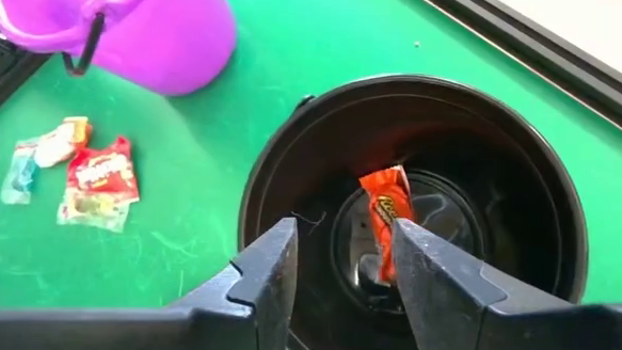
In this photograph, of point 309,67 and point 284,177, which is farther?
point 309,67

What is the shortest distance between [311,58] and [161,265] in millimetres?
233

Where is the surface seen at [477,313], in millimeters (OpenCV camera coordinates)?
(29, 24, 60)

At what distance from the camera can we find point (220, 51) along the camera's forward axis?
0.322m

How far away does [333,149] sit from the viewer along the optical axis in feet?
0.710

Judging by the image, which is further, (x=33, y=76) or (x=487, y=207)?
(x=33, y=76)

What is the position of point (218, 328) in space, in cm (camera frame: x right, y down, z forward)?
(-1.1, 1.9, 4.2)

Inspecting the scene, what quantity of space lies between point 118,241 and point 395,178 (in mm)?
265

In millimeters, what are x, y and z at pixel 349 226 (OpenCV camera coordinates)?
(28, 37, 250)

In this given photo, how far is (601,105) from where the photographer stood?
0.785 feet

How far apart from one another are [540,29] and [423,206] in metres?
0.160

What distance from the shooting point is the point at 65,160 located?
0.383m

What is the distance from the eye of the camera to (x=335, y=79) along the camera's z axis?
31.3 centimetres

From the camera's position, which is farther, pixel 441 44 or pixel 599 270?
pixel 441 44

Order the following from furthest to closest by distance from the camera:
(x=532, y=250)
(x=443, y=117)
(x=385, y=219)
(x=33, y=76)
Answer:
(x=33, y=76) > (x=385, y=219) > (x=443, y=117) > (x=532, y=250)

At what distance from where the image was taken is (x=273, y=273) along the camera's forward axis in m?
0.071

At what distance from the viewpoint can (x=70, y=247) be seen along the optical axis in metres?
0.348

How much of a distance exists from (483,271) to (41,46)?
0.945 feet

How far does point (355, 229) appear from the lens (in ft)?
0.815

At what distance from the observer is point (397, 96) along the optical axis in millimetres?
180

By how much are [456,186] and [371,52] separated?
14.2 centimetres

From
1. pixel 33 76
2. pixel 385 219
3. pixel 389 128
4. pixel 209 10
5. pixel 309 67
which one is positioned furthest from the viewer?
pixel 33 76

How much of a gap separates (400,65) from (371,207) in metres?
0.133
